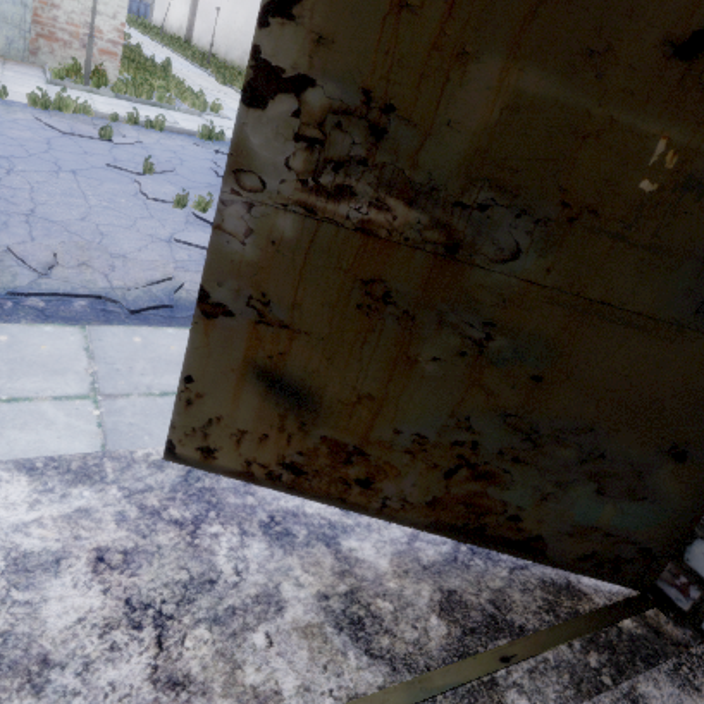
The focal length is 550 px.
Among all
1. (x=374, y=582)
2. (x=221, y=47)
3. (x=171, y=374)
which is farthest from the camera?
(x=221, y=47)

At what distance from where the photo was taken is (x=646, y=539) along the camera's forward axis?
10.5ft

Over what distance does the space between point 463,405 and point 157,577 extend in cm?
167

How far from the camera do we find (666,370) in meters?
2.70

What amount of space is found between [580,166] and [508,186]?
0.96 ft

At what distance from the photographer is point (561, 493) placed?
3.06 meters

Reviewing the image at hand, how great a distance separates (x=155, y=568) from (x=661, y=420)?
254cm

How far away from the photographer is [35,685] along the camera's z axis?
2.08 metres

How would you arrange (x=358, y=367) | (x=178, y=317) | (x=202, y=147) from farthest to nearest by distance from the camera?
(x=202, y=147) > (x=178, y=317) > (x=358, y=367)

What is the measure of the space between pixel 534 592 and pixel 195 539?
1825mm

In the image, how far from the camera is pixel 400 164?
2250mm

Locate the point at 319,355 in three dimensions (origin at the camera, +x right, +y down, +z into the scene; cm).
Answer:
(-17, 0, 270)

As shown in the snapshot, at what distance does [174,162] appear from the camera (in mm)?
9930

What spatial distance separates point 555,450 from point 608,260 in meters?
1.01

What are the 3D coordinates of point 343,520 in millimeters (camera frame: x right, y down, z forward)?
(-63, 966, 3397)

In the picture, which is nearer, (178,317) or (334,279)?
(334,279)

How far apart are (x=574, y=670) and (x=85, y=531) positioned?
2426 mm

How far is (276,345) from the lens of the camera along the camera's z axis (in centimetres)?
267

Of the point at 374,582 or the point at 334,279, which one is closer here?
the point at 334,279

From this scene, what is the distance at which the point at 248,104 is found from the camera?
2.14 metres

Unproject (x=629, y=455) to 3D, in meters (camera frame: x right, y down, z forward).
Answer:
(1.38, 0.49, 2.93)

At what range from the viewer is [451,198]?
2318mm

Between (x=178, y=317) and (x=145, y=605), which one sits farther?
(x=178, y=317)
